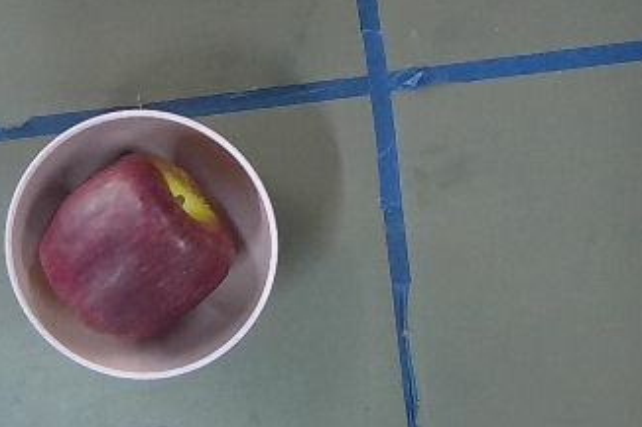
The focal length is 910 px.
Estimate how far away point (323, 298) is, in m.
0.46
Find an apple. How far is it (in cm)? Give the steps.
Position in the image: (138, 248)
Edges: (69, 309), (201, 188)
Size in the image = sqrt((201 - 69)^2 + (309 - 188)^2) = 179 px
Real size ≈ 7.7 cm
Distance = focal length * real size / size in the image = 910 * 7.7 / 179 = 39.1 cm
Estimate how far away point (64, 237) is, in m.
0.40
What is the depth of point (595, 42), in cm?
44.8
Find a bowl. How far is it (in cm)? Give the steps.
Position in the image: (258, 215)
Edges: (141, 111), (141, 378)
Size in the image = 378 - 111 = 267 px
Real size ≈ 12.1 cm
Distance = focal length * real size / size in the image = 910 * 12.1 / 267 = 41.2 cm
